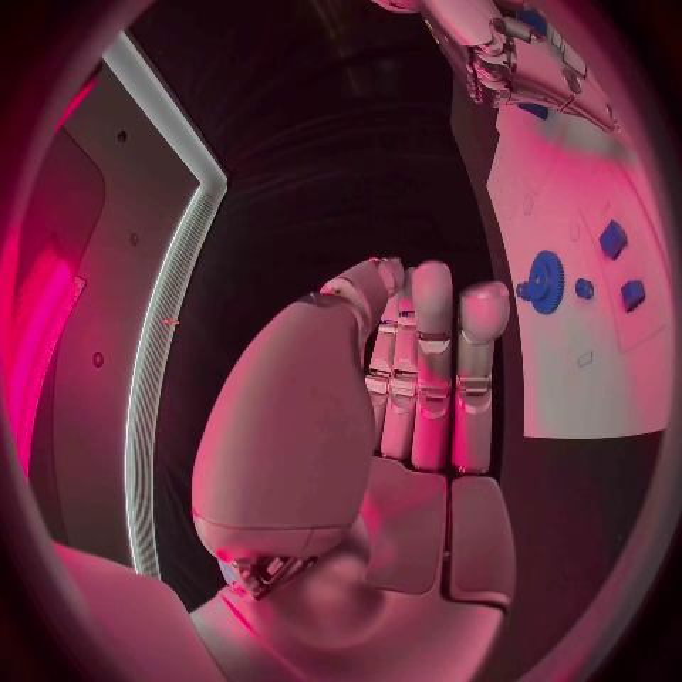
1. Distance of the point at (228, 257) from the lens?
118.3 centimeters
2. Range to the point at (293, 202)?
107.0 centimeters
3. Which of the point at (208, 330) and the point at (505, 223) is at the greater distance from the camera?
the point at (208, 330)
